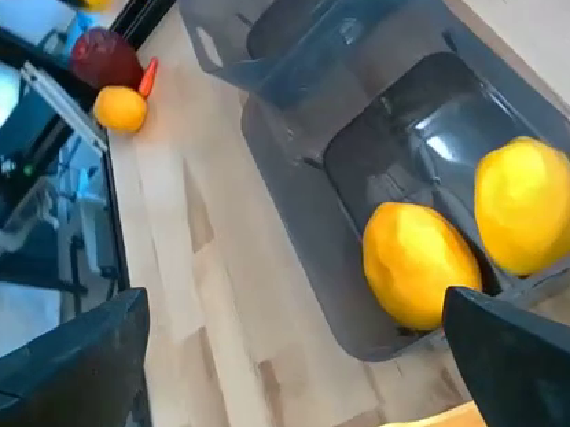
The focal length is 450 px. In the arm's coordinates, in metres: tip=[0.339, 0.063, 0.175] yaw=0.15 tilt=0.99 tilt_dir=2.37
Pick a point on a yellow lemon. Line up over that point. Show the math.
Yellow lemon: pixel (420, 261)
Going straight down, the gripper lands at: (518, 357)
Error right in the image: about -0.023 m
Error up in the image: about 0.044 m
Image right, in the arm's axes = (cos(yaw), sin(yaw)) = (cos(0.15), sin(0.15)) = (0.989, 0.149)
Image up, in the arm's axes = (-sin(yaw), cos(yaw)) = (-0.149, 0.989)
Move = error right * image right + error up * image up = -0.023 * (0.989, 0.149) + 0.044 * (-0.149, 0.989) = (-0.029, 0.040) m
Target = tip + move = (0.339, 0.063) + (-0.029, 0.040) = (0.310, 0.103) m
Length of the move = sqrt((-0.029)^2 + 0.040^2) = 0.049 m
Lined up already (within 0.02 m)? 0.049 >= 0.02, so no
